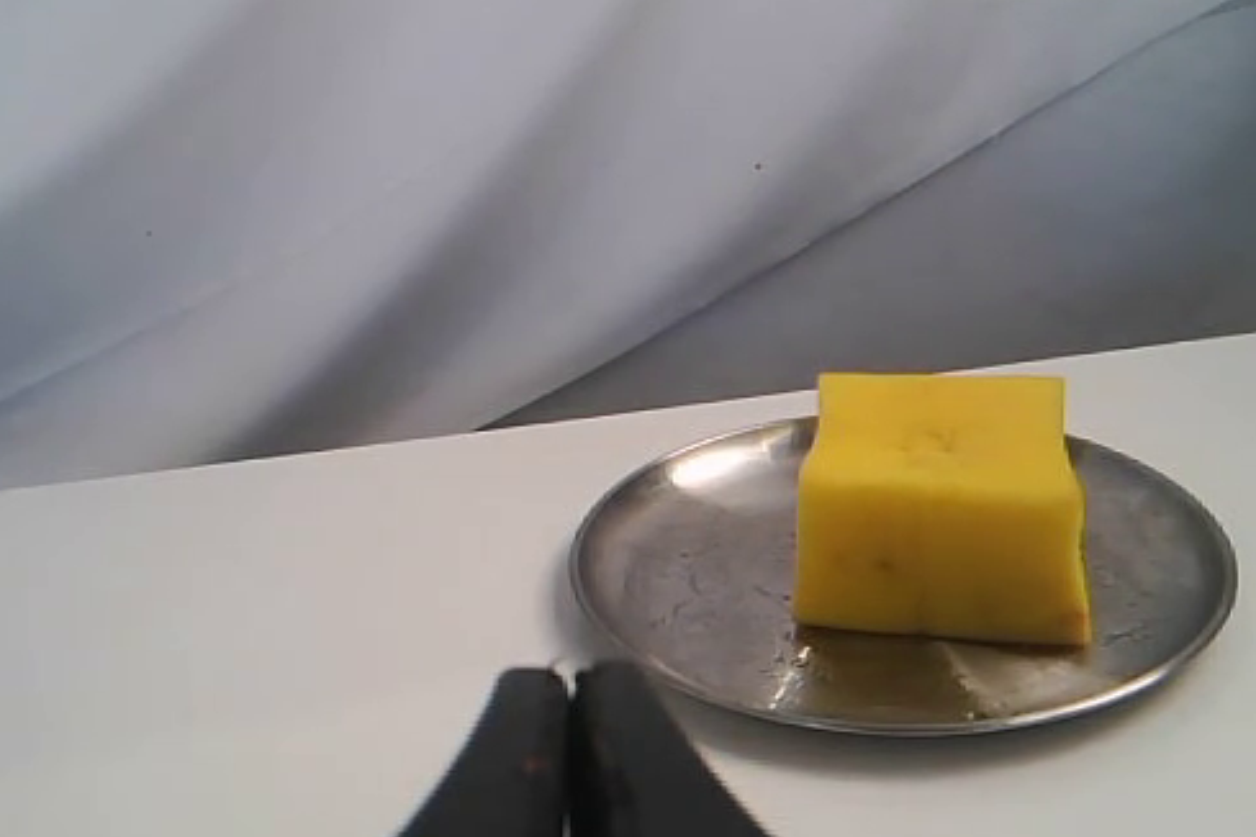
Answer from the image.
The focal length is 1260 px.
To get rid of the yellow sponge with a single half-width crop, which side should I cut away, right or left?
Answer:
Right.
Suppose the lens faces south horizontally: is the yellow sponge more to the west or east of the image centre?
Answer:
West.
